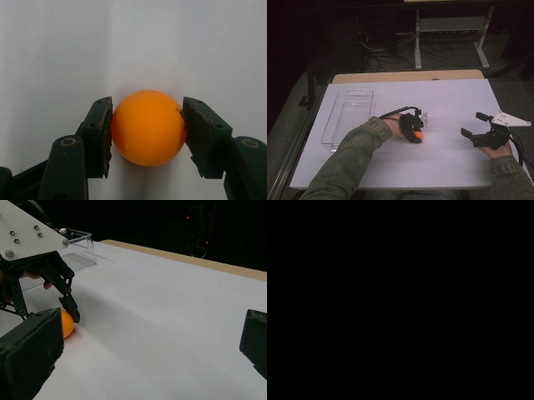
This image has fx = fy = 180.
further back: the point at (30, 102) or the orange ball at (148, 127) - the point at (30, 102)
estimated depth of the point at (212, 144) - 6.5 cm
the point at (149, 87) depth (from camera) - 12.4 cm
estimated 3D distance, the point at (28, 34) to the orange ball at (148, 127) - 11.5 cm
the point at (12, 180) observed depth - 5.3 cm
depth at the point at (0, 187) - 4.6 cm
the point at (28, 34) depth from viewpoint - 12.9 cm
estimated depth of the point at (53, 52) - 12.7 cm
